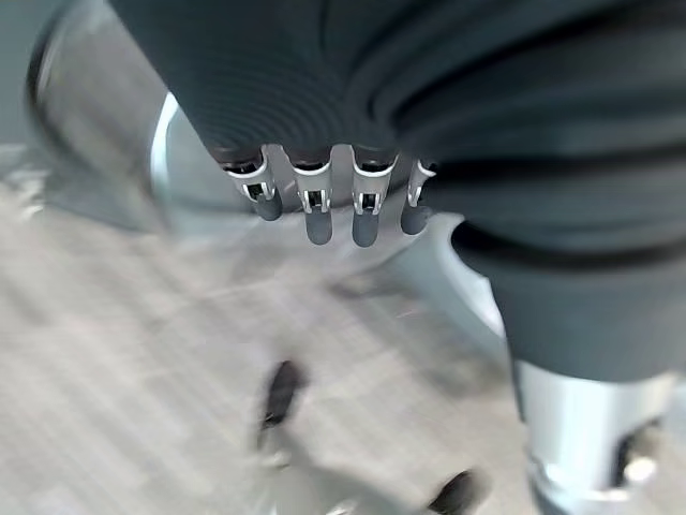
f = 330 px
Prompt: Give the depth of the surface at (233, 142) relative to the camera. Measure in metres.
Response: 0.09 m

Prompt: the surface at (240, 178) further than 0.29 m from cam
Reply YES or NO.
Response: NO

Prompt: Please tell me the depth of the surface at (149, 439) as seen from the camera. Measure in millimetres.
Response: 607 mm

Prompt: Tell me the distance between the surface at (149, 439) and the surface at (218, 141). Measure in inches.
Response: 27 in

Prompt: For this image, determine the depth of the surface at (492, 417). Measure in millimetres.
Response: 771 mm

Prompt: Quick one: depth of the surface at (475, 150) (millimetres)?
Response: 62 mm

